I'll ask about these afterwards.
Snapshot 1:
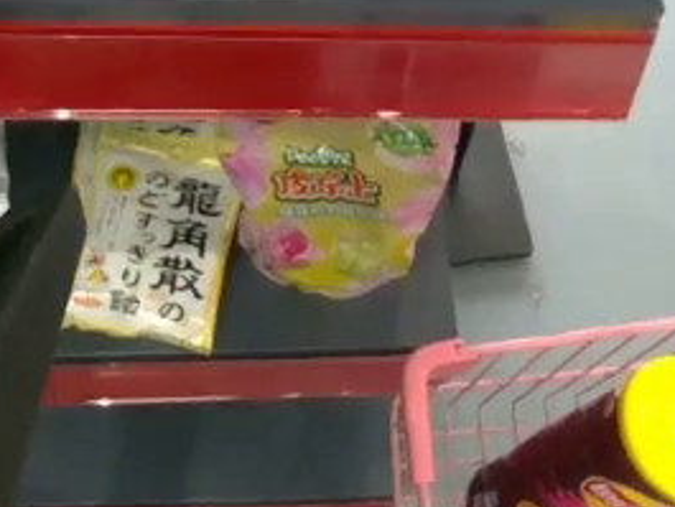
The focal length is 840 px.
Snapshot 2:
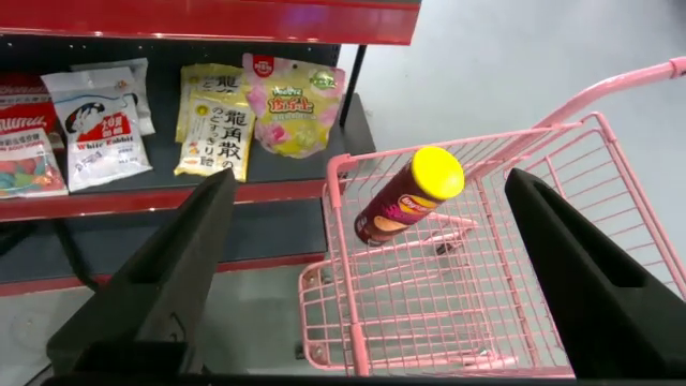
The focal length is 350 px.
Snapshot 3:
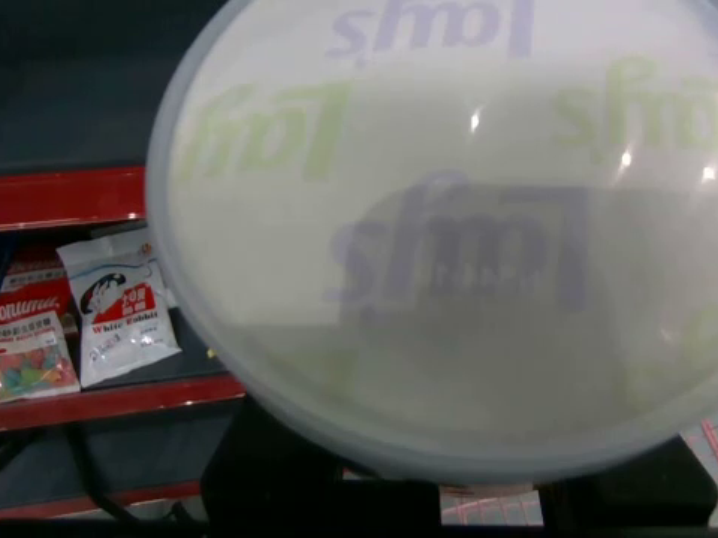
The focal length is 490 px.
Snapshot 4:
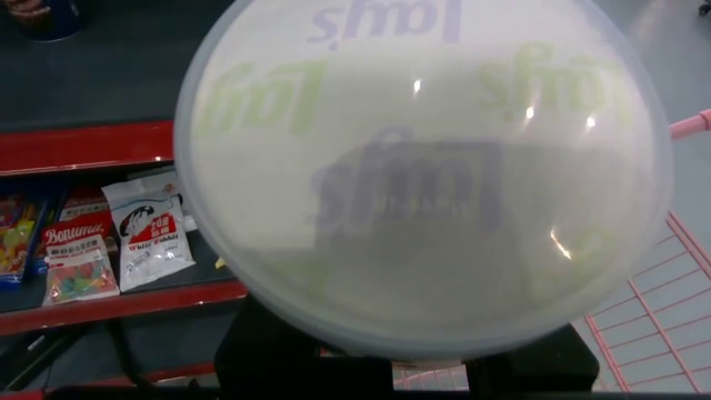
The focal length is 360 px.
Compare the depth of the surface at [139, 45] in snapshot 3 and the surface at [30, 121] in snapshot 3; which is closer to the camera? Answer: surface at [30, 121] in snapshot 3
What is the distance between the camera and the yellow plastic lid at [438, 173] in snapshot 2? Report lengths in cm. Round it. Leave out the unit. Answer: 41
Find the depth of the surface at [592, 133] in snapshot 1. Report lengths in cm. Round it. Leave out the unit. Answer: 146
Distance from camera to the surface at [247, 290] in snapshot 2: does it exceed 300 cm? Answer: no
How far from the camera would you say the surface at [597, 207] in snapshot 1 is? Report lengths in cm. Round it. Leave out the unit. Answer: 140
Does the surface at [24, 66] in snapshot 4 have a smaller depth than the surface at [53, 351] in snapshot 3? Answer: yes
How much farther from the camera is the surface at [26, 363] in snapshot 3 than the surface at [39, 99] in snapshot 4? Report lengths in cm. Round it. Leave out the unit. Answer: 35
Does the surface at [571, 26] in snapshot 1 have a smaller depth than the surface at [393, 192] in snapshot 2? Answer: yes
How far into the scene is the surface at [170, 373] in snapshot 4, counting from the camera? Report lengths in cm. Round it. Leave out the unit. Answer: 98
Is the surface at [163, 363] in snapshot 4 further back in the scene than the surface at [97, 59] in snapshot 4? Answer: yes
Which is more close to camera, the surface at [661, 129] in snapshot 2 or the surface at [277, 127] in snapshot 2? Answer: surface at [277, 127] in snapshot 2
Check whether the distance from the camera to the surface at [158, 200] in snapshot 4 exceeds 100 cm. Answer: no
